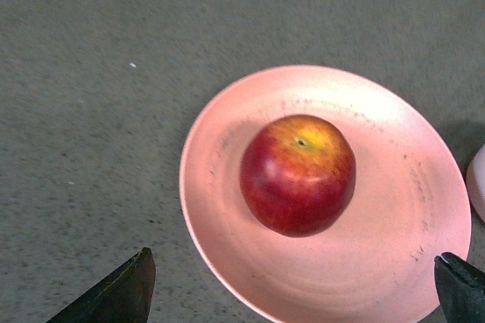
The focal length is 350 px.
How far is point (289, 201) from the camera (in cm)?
21.2
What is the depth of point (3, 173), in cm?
25.1
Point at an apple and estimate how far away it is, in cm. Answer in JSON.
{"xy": [298, 163], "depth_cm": 20.9}
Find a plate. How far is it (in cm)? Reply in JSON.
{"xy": [356, 281], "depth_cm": 25.6}
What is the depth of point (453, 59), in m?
0.40
